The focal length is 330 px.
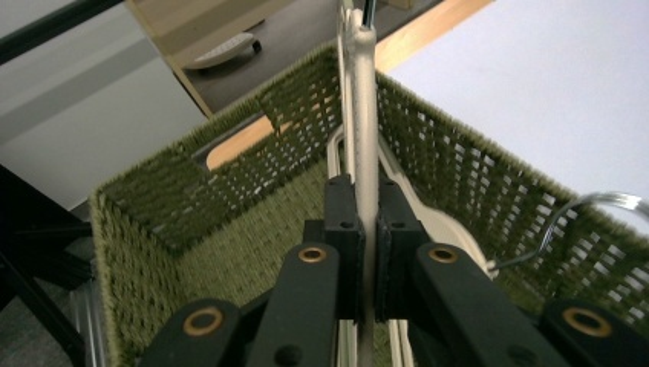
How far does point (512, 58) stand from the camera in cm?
41.5

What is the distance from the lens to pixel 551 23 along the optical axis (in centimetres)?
43.3

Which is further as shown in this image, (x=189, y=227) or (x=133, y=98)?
(x=133, y=98)

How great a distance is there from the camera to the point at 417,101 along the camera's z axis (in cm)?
24.2

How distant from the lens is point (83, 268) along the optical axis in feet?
4.10

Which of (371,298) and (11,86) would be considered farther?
(11,86)

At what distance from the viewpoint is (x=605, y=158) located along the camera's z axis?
30.3 cm

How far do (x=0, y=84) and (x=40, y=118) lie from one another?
13.6 cm

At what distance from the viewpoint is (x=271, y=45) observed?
73.09 inches

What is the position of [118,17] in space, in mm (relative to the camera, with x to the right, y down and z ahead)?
(-676, -546, 1080)

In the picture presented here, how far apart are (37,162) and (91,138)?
7.47 inches

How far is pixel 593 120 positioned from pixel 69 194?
1626 mm

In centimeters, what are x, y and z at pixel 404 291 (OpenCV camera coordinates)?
(1.9, 2.6, 8.0)

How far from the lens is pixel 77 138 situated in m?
1.22

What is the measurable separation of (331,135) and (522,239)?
0.22 meters

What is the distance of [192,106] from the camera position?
4.522 ft

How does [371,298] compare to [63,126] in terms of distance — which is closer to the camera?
[371,298]
